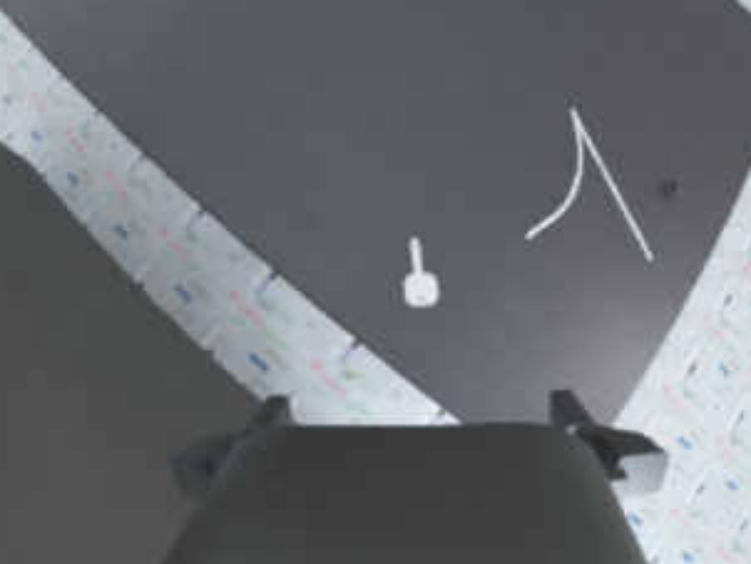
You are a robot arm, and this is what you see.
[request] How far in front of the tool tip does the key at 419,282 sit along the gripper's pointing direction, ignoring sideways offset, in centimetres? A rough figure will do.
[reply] 25 cm
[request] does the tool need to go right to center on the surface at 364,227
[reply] No
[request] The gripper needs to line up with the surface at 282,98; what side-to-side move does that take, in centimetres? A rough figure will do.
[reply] Left 15 cm
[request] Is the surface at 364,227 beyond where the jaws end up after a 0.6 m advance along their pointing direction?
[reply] No
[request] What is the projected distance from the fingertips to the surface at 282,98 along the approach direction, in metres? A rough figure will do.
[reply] 0.31 m
